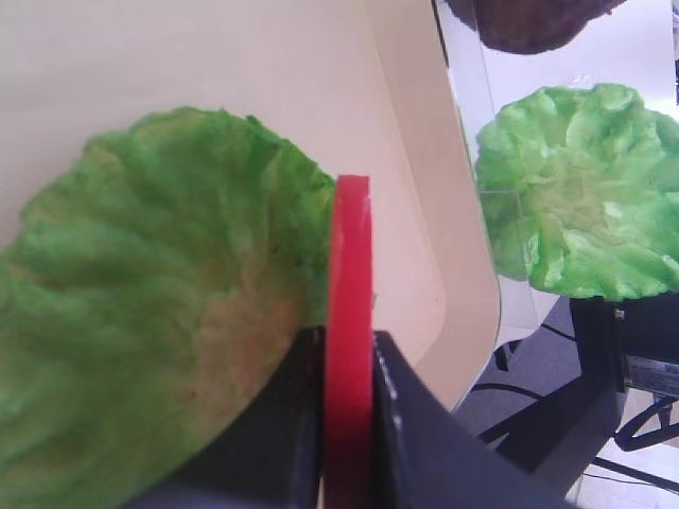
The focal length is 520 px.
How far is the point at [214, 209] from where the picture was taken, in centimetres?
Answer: The depth is 13.4 cm.
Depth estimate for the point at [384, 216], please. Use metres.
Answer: Around 0.216 m.
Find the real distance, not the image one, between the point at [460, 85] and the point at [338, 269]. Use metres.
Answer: Around 0.155 m, point to point.
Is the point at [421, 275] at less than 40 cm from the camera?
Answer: Yes.
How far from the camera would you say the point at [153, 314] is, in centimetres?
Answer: It's about 12.5 cm away.
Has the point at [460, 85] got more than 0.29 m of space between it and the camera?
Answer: No.
